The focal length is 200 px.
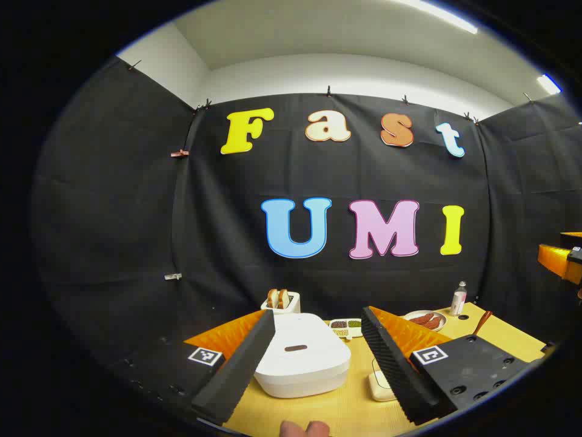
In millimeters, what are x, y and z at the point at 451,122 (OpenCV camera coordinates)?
(978, -712, 753)

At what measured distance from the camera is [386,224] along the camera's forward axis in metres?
0.79

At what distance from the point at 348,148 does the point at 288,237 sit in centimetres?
58.8

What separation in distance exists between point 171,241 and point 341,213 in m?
0.89

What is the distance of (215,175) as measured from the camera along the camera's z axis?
96.7 centimetres

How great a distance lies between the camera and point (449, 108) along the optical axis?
2.698 feet

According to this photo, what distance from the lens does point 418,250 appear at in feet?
2.41

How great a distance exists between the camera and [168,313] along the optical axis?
730 millimetres

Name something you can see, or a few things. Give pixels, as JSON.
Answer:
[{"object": "desk", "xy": [350, 406]}, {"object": "closed rice cooker", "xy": [301, 355]}]

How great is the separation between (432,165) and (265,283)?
3.557ft

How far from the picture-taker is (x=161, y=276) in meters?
0.77

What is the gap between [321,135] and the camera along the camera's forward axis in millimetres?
926

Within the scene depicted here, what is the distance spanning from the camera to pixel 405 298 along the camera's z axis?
2.354ft

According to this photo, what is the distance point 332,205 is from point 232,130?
29.39 inches

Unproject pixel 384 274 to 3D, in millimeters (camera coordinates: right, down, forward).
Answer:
(415, 289, 768)

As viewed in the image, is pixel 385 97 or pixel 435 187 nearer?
pixel 435 187
